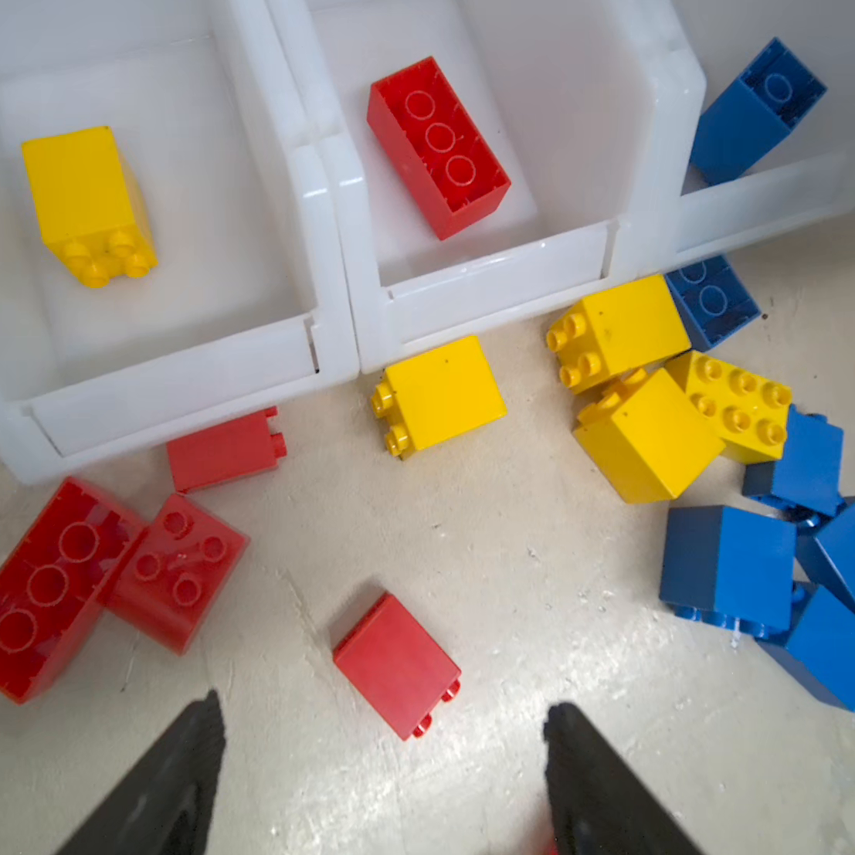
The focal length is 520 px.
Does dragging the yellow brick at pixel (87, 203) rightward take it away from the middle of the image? no
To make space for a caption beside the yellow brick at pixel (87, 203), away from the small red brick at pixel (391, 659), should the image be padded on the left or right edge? left
